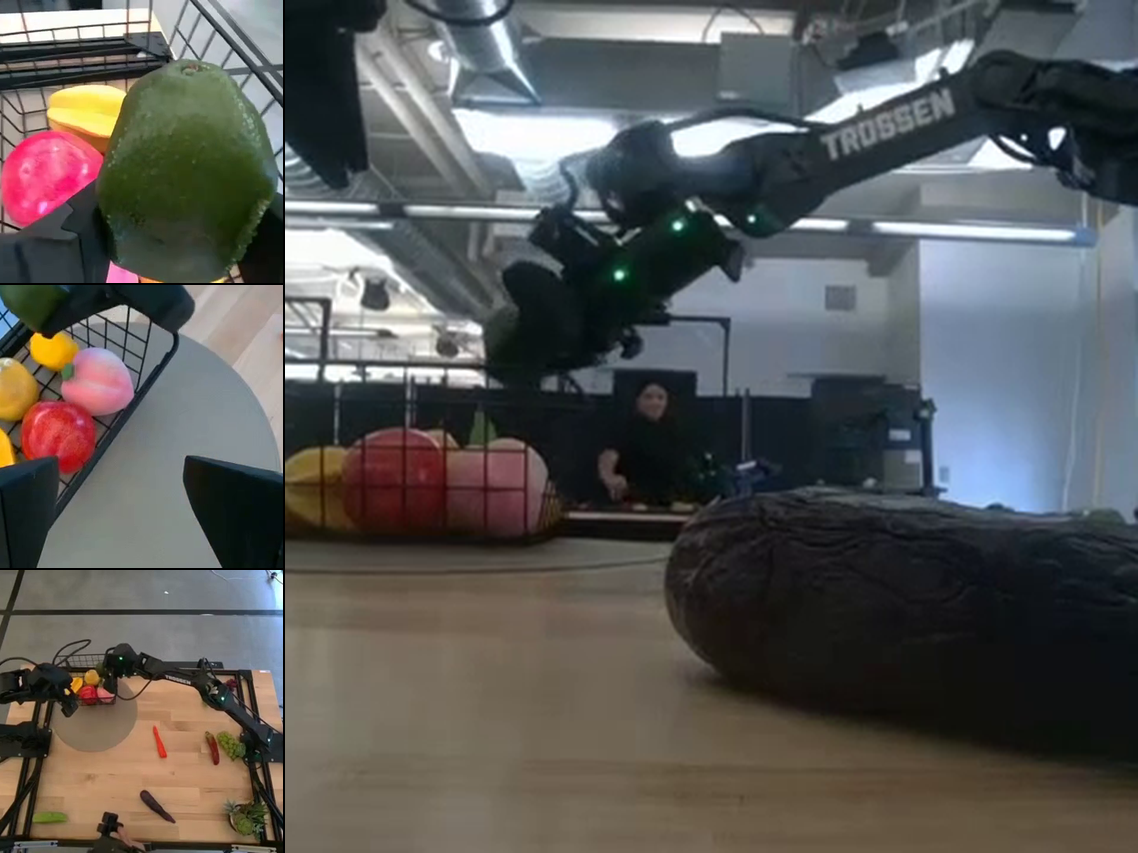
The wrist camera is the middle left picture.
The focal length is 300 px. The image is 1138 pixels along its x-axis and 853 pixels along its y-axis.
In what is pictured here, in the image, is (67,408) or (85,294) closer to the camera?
(85,294)

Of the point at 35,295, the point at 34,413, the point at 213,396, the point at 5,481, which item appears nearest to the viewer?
the point at 5,481

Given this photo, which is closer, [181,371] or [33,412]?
[33,412]

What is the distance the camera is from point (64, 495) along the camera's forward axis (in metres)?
0.22

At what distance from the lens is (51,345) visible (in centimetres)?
34.8

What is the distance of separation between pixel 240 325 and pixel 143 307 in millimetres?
265

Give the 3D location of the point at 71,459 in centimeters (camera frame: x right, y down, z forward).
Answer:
(-7.1, 3.3, 29.4)

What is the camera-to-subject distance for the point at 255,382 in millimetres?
396

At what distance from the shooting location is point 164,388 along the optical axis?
387mm

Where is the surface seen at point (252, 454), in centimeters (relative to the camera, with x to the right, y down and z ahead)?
(12.6, 3.2, 36.7)

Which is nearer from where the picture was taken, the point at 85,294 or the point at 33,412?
the point at 85,294

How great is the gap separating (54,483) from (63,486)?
9.84 inches

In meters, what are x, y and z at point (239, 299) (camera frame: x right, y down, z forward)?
(0.134, -0.176, 0.433)

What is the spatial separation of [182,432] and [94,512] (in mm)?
142

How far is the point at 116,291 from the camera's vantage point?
211 millimetres

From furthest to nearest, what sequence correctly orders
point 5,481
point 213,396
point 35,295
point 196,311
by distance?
point 196,311 > point 213,396 > point 35,295 > point 5,481

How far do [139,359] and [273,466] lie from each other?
0.20 m

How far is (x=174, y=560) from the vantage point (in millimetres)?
327

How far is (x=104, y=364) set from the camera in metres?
0.31

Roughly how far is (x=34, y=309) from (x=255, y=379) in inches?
11.22

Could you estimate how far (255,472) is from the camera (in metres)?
0.09

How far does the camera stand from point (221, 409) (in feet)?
1.25
